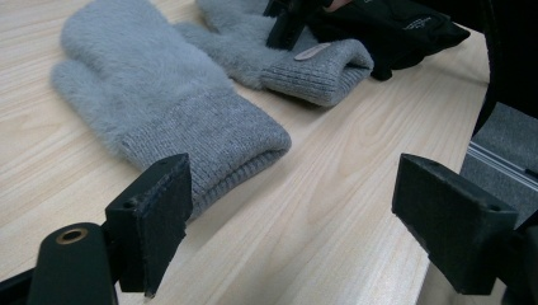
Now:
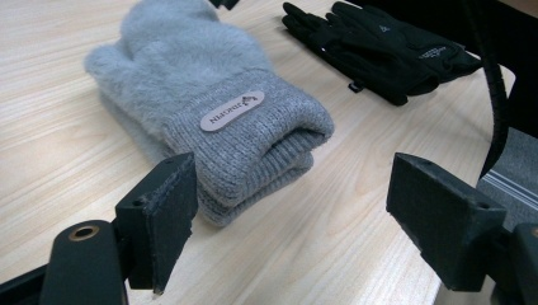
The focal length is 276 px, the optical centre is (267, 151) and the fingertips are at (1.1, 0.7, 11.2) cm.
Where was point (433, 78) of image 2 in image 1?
[418, 50]
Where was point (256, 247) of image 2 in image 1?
[232, 239]
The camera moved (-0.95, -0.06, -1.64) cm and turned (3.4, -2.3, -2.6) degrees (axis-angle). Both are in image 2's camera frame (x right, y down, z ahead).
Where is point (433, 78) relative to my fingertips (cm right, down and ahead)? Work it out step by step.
Match in image 1: (418, 50)
Lens distortion: small
With the camera's turn undone = (418, 50) rotated by (-3.4, 2.3, 2.6) degrees = (434, 73)
Disparity in y = 73 − 78 = -5 px, too small to triangulate
Estimated depth ≈ 29.4 cm
Right of the camera ≈ 17.8 cm
Down from the camera ≈ -7.9 cm
Offset = (right, down, depth) − fingertips = (17.8, -7.9, 29.4) − (1.1, 0.7, 11.2) = (16.7, -8.6, 18.2) cm
Between the fingers? no
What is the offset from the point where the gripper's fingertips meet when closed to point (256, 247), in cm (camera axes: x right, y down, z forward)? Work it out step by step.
Match in image 1: (232, 239)
Lens distortion: small
With the camera's turn undone = (232, 239) rotated by (-3.4, 2.3, 2.6) degrees = (238, 255)
Disparity in x = 238 − 256 = -18 px
Pixels from centre = 238 − 267 = -29 px
Depth = (focal length × move right − pixels from centre × move ahead) ÷ disparity = (276 × (-0.95) − (-29) × (-1.64)) ÷ (-18) = (-262.2 − 47.56) ÷ (-18) = -309.76 ÷ (-18) = 17.2 cm
Right of the camera = (x − centre x) × depth ÷ focal length = (256 − 267) × 17.2 ÷ 276 = -0.7 cm
Down from the camera = (y − centre y) × depth ÷ focal length = (247 − 151) × 17.2 ÷ 276 = 6.0 cm
Offset = (right, down, depth) − fingertips = (-0.7, 6.0, 17.2) − (1.1, 0.7, 11.2) = (-1.8, 5.3, 6.0) cm
Between the fingers? no
